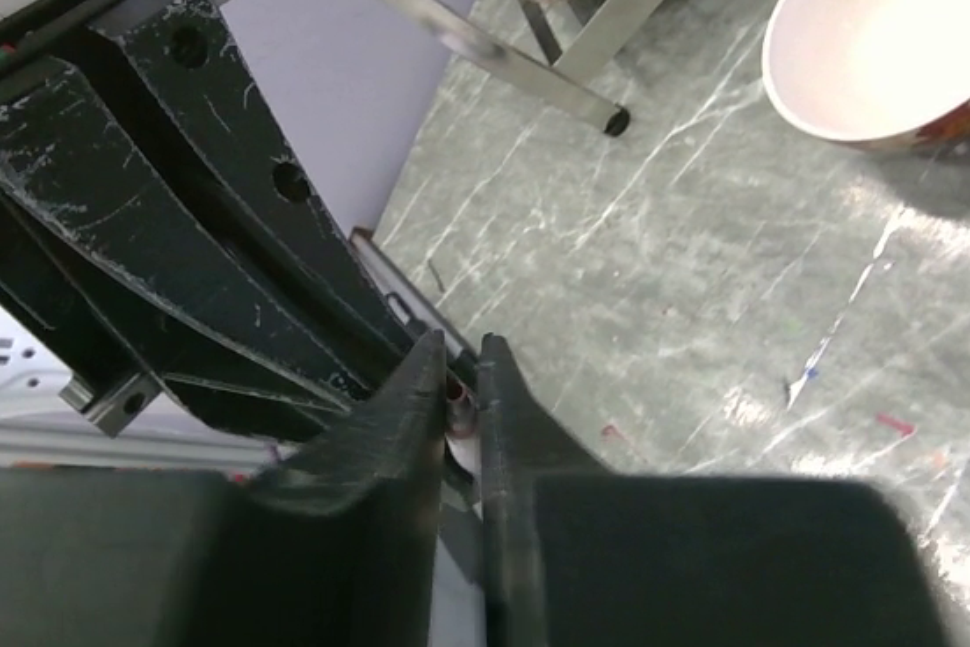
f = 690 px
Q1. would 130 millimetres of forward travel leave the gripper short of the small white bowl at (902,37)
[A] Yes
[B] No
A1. [A]

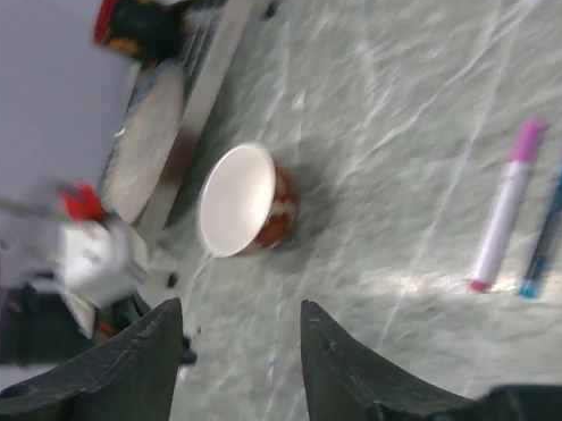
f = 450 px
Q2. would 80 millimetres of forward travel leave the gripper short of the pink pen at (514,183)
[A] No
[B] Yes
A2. [B]

